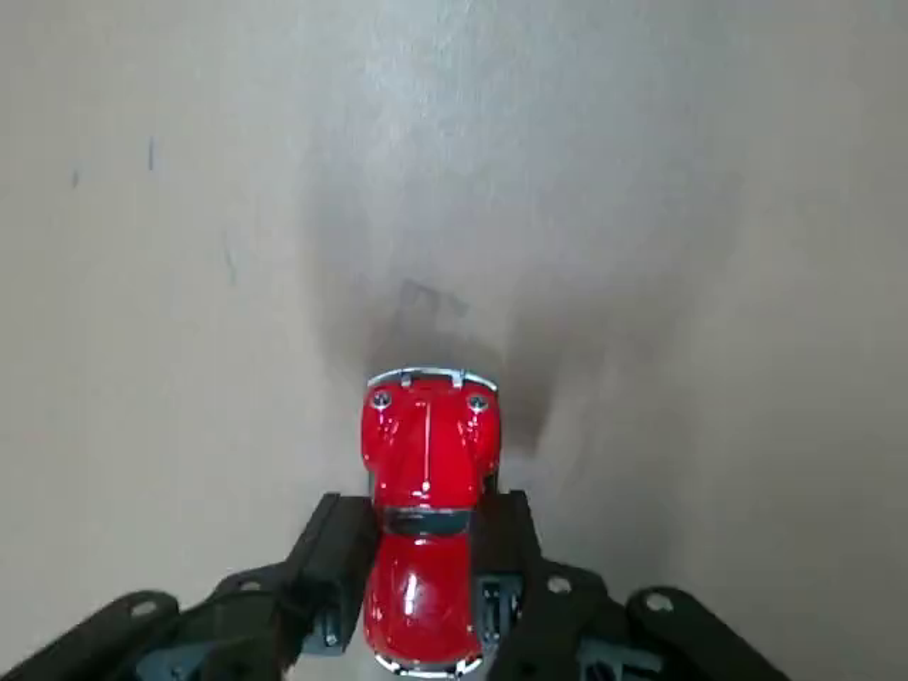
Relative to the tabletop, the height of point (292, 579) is 10 centimetres.
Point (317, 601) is 9 centimetres above the tabletop.
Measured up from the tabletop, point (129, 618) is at 11 centimetres.
